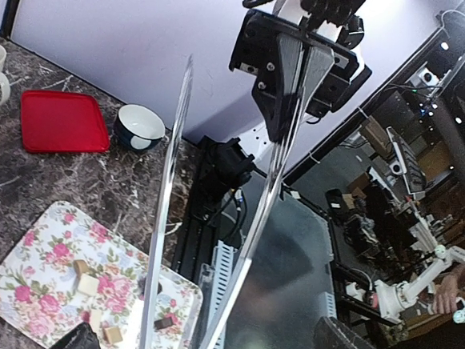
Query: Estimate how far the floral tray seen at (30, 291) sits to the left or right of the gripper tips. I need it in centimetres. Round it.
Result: left: 24cm
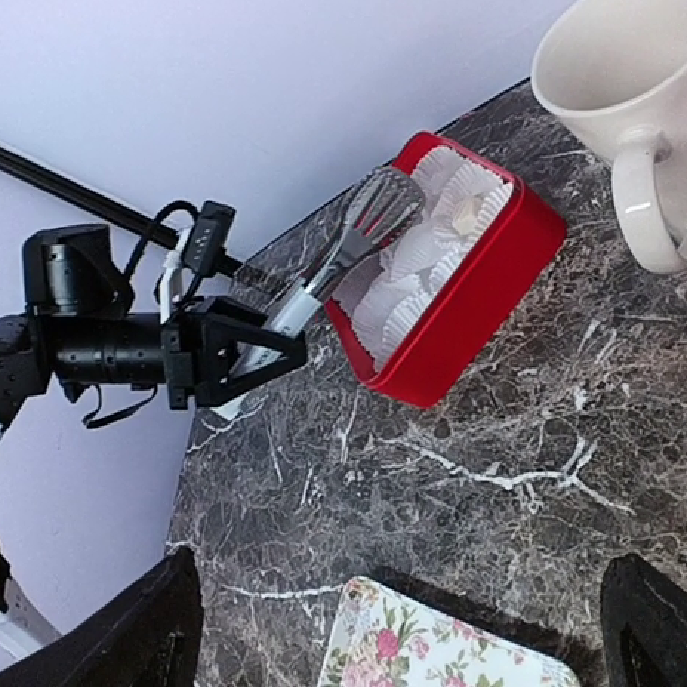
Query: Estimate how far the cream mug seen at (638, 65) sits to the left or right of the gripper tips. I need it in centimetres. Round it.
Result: right: 12cm
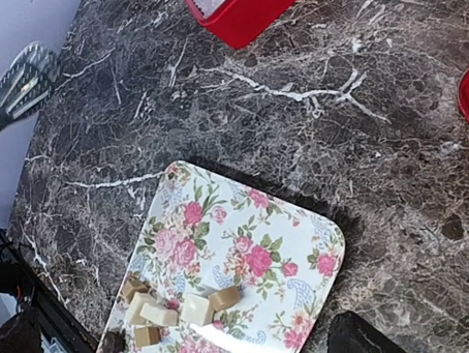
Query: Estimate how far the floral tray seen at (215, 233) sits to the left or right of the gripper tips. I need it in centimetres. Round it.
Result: right: 3cm
